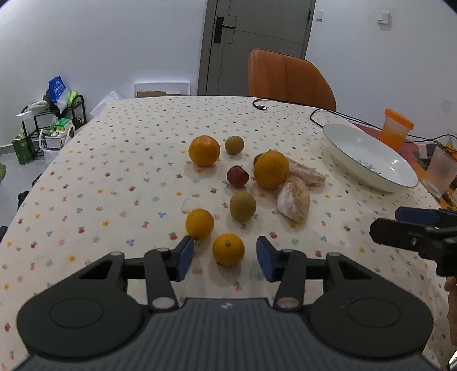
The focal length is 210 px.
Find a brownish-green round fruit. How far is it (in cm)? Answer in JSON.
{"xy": [243, 205], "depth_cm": 19.0}
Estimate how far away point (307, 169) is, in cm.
25.2
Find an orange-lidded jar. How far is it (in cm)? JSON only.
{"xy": [396, 128], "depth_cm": 43.1}
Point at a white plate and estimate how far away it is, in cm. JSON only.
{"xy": [370, 160], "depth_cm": 35.1}
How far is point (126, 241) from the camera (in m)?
0.163
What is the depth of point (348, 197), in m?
0.247
